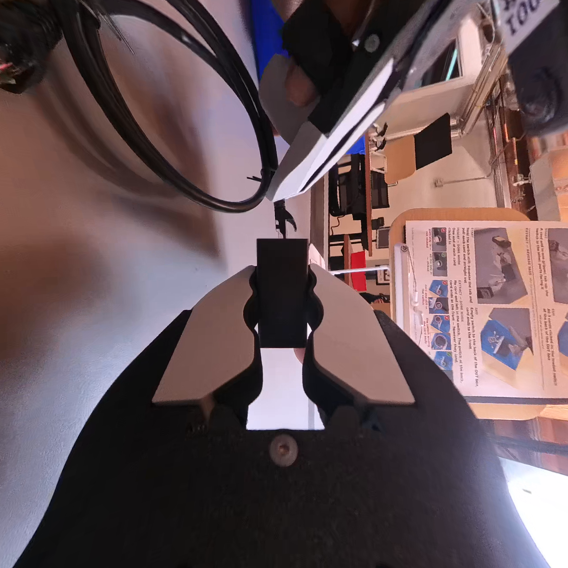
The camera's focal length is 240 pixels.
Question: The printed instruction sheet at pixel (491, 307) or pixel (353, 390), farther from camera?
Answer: the printed instruction sheet at pixel (491, 307)

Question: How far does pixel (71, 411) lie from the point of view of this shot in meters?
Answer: roughly 0.09 meters

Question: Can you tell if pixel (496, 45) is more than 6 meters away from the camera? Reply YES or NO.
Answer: NO

